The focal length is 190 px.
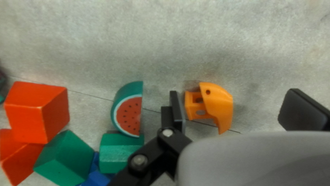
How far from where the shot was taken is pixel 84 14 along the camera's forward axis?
0.427ft

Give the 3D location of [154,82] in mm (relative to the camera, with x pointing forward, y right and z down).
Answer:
(166, -8, -11)

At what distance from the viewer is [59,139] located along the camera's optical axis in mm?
181

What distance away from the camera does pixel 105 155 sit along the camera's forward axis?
168 mm

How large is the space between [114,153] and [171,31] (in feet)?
0.39

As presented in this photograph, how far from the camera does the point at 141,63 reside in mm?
155

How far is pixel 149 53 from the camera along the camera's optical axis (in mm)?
150

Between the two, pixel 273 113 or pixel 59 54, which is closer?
pixel 59 54

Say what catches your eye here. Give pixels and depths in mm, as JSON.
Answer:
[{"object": "tabletop", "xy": [103, 41], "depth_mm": 142}]

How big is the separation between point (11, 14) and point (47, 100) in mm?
64

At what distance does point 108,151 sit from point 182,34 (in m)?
0.12

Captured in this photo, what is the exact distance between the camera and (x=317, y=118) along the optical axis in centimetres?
11.6

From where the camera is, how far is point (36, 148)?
0.597 ft

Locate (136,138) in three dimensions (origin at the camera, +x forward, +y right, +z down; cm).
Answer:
(18.0, -2.6, 4.3)

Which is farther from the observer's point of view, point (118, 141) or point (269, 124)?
point (269, 124)

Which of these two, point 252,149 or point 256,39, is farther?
point 256,39

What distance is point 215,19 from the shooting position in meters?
0.14

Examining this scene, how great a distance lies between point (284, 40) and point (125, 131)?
0.16m
